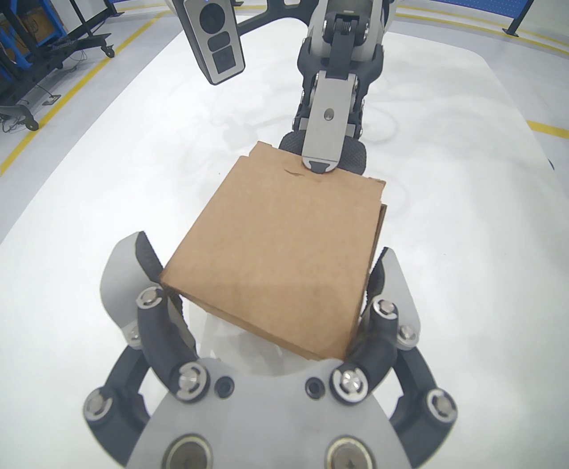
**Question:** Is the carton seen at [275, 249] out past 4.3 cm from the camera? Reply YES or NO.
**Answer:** YES

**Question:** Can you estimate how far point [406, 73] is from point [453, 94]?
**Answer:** about 7.8 cm

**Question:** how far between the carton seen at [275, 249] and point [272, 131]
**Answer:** about 19.6 cm

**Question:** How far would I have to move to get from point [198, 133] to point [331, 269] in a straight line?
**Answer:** about 23.3 cm

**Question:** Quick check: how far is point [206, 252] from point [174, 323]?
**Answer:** about 3.1 cm

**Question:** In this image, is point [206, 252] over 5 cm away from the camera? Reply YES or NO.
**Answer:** YES

